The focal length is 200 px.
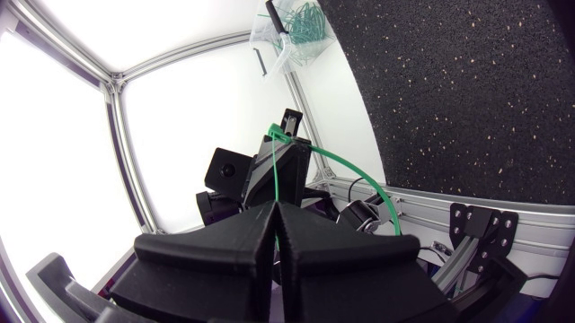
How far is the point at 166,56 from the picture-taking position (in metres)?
0.688

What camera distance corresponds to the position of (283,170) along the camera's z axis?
15.4cm

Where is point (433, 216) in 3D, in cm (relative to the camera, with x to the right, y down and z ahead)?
(33.4, 14.2, 33.3)

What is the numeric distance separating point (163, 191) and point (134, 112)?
1.158 feet

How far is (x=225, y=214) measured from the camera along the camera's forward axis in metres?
0.265

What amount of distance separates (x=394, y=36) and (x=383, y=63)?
0.072 meters

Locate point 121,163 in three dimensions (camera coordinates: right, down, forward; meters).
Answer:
(-0.619, 0.049, 0.629)

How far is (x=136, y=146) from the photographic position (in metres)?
0.685

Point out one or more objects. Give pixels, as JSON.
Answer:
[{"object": "tie", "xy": [276, 175]}, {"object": "transparent bin", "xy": [299, 25]}]

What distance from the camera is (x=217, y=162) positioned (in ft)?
0.709

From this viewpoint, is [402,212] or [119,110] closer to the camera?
[402,212]

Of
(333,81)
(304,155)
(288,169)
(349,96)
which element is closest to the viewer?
(304,155)

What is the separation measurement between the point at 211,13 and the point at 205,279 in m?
0.777

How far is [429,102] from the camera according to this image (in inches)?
11.72

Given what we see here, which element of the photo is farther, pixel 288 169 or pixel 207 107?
pixel 207 107

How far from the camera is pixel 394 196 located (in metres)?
0.442

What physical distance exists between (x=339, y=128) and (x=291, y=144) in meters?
0.587

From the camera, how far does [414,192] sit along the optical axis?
15.41 inches
